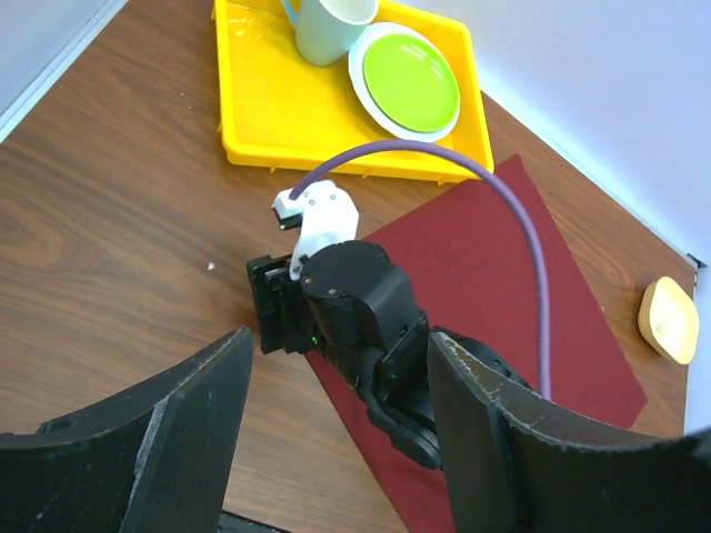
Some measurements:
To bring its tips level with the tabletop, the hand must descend 348 mm.
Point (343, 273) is 237 mm above the tabletop.
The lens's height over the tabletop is 486 mm.
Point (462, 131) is 28 mm above the tabletop.
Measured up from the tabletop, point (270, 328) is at 88 mm.
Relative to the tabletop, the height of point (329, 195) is 179 mm.
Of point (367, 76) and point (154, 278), point (154, 278) is lower.
